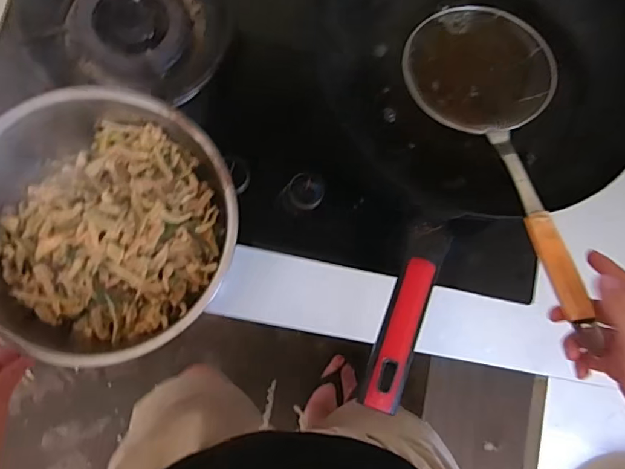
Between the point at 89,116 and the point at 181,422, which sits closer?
the point at 181,422

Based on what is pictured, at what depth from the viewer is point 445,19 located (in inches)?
21.54

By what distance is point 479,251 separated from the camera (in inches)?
23.40

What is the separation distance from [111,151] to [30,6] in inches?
7.33

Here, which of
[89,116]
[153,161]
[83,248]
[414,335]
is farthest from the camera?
[89,116]

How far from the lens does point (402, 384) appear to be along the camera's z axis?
36.9cm

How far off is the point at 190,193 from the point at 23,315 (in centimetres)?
22.2

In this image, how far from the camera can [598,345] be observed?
0.364m

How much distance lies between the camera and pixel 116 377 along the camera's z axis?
1.280 metres

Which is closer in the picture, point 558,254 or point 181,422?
point 558,254

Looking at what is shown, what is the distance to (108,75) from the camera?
0.611 metres

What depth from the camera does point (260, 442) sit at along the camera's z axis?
16.57 inches

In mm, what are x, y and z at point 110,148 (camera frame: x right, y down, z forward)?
(-225, -95, 565)

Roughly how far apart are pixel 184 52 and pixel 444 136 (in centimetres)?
34.6

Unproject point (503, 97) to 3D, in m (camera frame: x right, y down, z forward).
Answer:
(0.216, -0.154, 0.533)

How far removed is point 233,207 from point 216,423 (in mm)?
225

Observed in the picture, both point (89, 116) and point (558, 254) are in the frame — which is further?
point (89, 116)

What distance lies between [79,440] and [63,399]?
0.109 meters

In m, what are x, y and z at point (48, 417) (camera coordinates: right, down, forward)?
(-0.656, 0.460, 1.248)

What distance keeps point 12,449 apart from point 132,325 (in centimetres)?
93.8

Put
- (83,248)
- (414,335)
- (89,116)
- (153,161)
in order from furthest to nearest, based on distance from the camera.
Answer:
1. (89,116)
2. (153,161)
3. (83,248)
4. (414,335)

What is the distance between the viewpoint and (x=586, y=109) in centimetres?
50.8

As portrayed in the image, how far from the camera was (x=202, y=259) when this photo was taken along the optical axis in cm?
56.8
